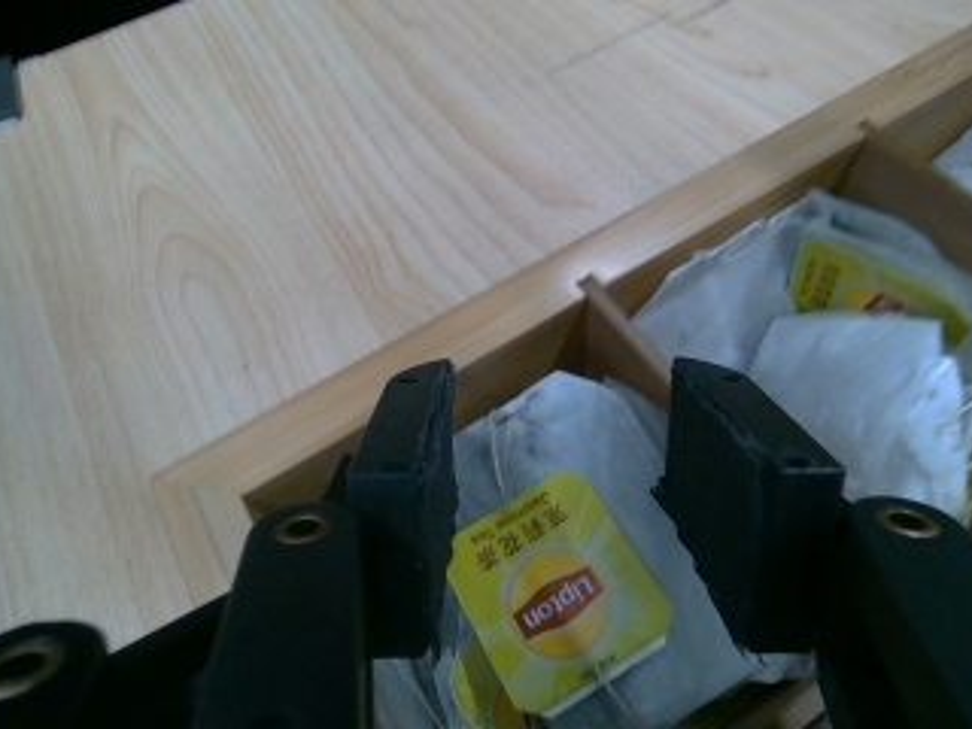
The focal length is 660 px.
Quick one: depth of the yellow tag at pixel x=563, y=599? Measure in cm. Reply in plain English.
About 10.1 centimeters.
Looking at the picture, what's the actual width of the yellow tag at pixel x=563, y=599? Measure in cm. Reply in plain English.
Probably around 2.8 centimeters.
